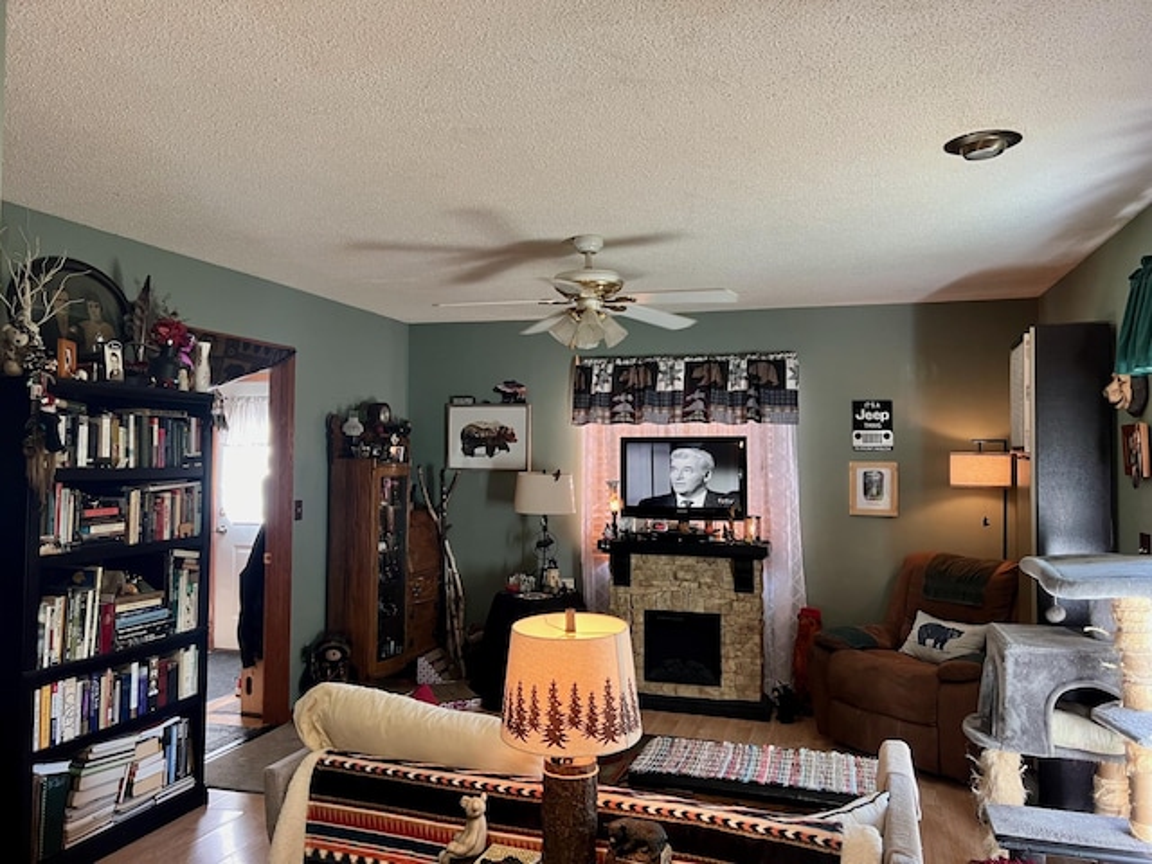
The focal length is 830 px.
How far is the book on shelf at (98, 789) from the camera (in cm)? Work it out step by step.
Endpoints: (68, 800), (120, 780)
Physical size ≈ 22.3 cm
Size in pixels = √((120 - 68)² + (800 - 780)²) = 56 px
Distance = focal length × physical size / size in pixels = 830 × 22.3 / 56 = 330.5 cm
